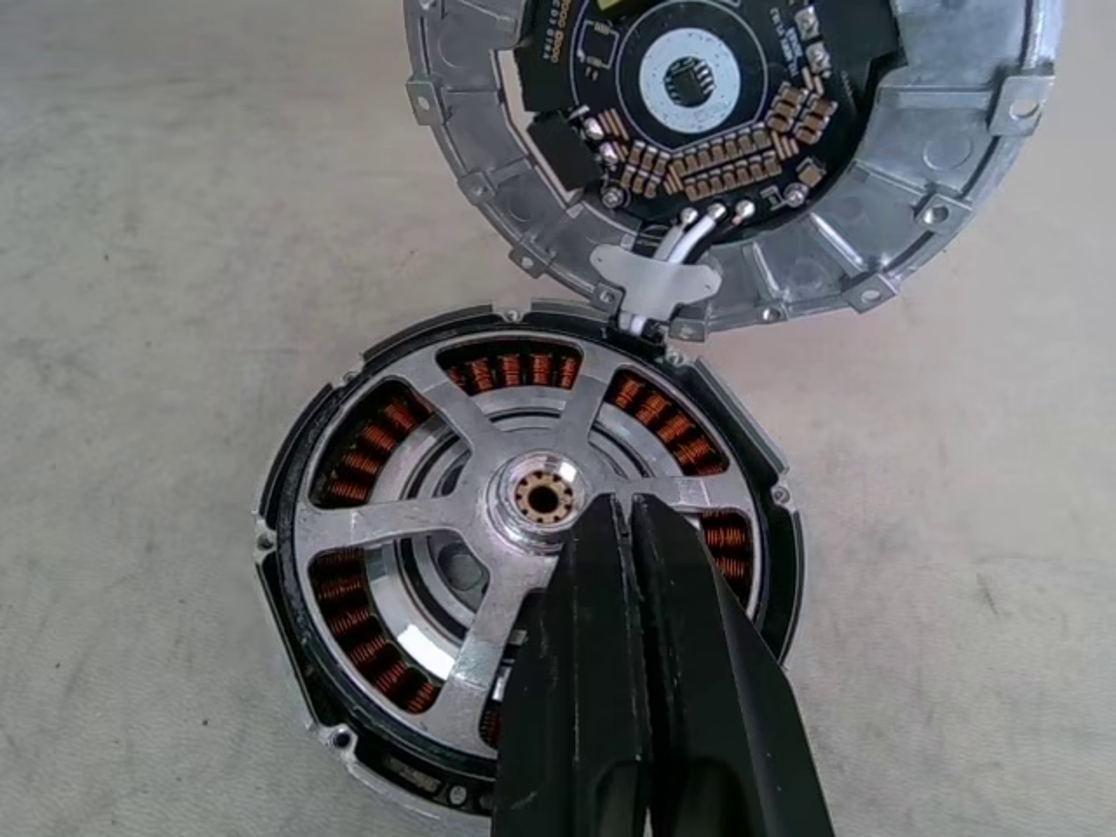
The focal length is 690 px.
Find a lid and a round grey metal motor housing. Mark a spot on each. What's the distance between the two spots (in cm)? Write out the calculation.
Lid: pixel (710, 164), depth ≈ 9.9 cm
Round grey metal motor housing: pixel (959, 105), depth ≈ 8.1 cm
Difference in the image plane ≈ 2.6 cm
Depth difference = 9.9 - 8.1 = 1.8 cm
Total distance = sqrt(difference in the image plane^2 + depth difference^2) = sqrt(2.6^2 + 1.8^2) = 3.2 cm
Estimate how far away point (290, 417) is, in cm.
13.7
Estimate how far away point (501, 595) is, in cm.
9.1
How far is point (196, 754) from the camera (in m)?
0.10
